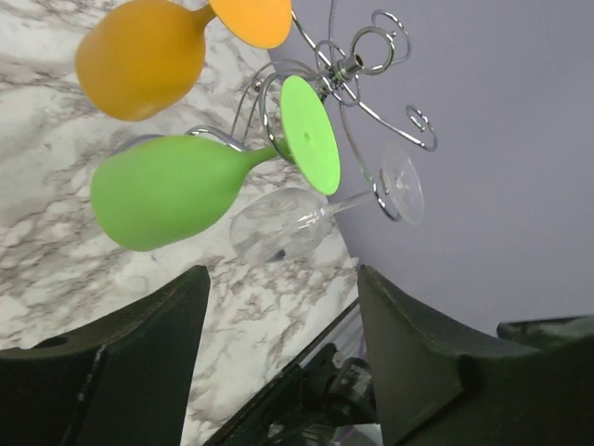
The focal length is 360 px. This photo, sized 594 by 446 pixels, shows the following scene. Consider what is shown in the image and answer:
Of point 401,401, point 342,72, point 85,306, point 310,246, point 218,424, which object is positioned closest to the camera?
point 401,401

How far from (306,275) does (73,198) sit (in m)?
0.398

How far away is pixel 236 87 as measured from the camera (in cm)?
65.7

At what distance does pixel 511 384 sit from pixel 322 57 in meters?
0.286

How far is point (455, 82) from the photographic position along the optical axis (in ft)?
1.925

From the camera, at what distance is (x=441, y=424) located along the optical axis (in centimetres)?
6.6

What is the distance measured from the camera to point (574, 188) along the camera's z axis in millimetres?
537

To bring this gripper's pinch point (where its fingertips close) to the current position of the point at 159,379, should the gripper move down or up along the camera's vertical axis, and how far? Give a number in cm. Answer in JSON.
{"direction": "down", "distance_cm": 2.1}

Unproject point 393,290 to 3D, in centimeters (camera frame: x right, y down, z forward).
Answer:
(2.9, 2.0, 11.4)

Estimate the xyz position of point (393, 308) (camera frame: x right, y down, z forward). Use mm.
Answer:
(25, 22, 97)

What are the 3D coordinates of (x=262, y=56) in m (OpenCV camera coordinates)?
(-0.076, -0.343, 0.726)

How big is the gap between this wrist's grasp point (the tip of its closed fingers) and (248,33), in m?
0.148

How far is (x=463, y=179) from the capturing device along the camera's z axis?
633 mm

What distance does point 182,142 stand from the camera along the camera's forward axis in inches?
9.92

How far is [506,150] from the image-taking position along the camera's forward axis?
1.885ft

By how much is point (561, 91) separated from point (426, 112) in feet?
0.635

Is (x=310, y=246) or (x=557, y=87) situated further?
(x=557, y=87)

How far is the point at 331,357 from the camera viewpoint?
26.29 inches

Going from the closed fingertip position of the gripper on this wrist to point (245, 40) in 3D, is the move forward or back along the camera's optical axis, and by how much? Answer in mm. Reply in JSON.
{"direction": "forward", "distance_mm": 60}

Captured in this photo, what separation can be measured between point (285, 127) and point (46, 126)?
371mm

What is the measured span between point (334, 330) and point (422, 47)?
1.709ft

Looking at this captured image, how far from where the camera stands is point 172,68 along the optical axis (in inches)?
10.43

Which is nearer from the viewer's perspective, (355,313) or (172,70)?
(172,70)

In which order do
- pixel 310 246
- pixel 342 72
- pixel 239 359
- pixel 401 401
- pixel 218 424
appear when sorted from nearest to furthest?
pixel 401 401
pixel 342 72
pixel 310 246
pixel 218 424
pixel 239 359

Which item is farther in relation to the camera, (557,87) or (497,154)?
(497,154)

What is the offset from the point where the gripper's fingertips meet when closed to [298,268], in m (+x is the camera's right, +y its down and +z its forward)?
(0.004, 0.055, 0.521)

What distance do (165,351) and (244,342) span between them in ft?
1.564
